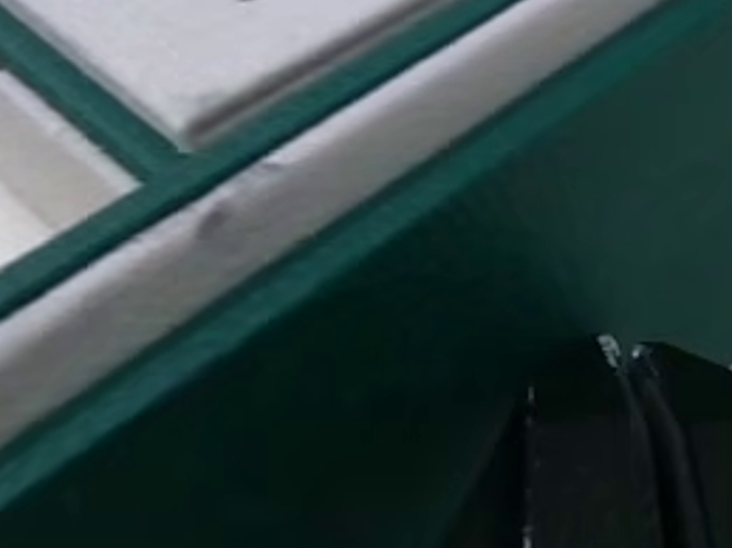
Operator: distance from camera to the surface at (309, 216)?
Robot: around 76 mm
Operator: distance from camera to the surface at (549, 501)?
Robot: around 67 mm
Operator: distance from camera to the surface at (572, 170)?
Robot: around 85 mm
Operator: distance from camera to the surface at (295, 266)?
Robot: around 76 mm
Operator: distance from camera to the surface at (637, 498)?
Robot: around 66 mm
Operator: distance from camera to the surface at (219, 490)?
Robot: around 78 mm
